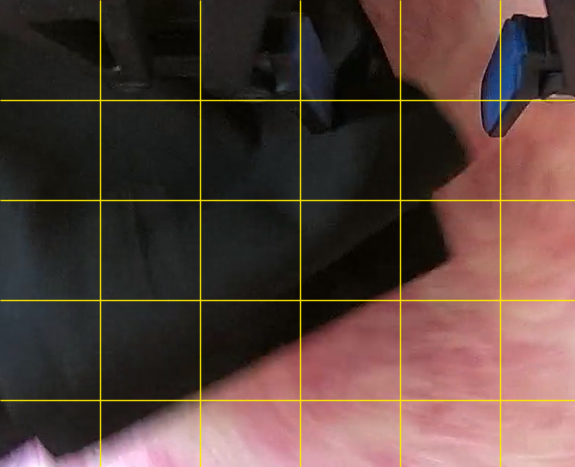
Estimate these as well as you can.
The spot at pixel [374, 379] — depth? 0.238 m
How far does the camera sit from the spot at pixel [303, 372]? 0.245 m
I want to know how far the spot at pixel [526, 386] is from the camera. 0.222 m
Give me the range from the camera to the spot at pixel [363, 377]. 0.239 m
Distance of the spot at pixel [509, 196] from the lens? 0.212 m
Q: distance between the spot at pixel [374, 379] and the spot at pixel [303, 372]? 0.032 m
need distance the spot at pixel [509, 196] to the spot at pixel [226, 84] 0.147 m
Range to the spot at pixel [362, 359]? 0.238 m
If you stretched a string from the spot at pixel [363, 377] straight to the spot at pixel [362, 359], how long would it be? 0.009 m
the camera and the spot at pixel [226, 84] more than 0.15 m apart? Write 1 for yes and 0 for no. 0
